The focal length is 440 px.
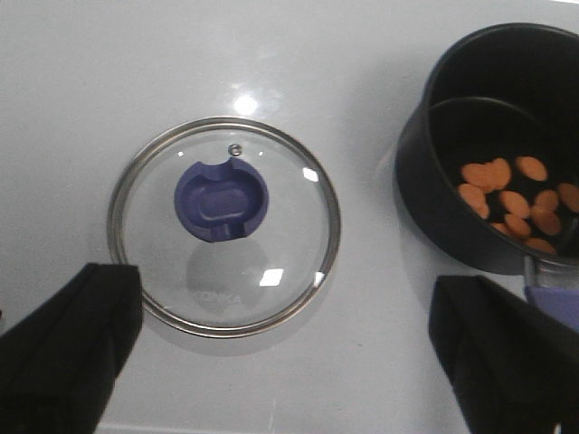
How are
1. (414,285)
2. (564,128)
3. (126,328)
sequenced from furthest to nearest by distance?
(564,128), (414,285), (126,328)

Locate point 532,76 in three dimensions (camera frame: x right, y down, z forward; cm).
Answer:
(18.8, -9.4, 34.7)

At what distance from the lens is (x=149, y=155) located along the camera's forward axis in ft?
1.165

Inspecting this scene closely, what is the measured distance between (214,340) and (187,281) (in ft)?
0.153

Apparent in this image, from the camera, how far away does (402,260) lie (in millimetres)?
343

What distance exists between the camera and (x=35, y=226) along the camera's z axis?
1.093 feet

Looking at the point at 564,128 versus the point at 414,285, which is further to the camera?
the point at 564,128

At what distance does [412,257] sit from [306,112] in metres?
0.149

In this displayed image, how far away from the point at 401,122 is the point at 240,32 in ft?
0.546

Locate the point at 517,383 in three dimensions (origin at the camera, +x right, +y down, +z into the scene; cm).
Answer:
(3.4, 2.8, 6.6)

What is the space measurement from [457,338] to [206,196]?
0.767ft

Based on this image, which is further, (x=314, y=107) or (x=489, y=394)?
(x=314, y=107)

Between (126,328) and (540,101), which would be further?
(540,101)

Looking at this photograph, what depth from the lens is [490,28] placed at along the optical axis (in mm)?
311

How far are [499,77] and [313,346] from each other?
25.7 cm

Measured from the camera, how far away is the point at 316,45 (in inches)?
15.94

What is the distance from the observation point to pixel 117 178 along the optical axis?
1.147ft

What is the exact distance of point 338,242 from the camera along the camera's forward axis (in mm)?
342

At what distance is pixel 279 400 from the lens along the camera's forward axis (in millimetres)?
306

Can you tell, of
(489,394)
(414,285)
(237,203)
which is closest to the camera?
(489,394)

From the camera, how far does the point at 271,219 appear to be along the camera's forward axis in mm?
348

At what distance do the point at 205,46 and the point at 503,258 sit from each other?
0.295 m

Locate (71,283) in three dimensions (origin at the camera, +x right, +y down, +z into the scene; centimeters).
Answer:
(-4.7, 1.9, 9.7)
